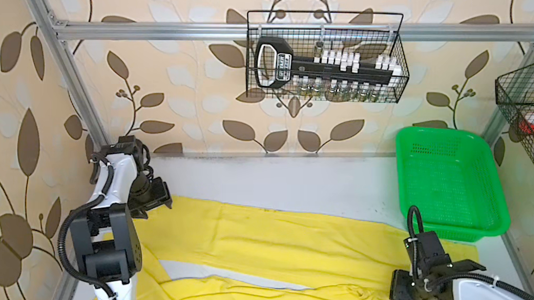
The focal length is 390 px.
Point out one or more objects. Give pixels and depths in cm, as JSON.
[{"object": "black tool with white pegs", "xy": [276, 66], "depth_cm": 86.1}]
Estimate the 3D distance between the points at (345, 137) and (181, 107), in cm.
50.7
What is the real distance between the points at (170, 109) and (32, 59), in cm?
35.7
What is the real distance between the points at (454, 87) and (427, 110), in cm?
9.1
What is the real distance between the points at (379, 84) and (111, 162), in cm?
60.0
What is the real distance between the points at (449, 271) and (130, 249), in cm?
53.5
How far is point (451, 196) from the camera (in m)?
1.12
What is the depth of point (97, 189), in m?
0.69
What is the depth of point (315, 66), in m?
0.85
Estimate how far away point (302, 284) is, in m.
0.94
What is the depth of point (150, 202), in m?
0.95
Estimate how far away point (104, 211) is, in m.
0.65
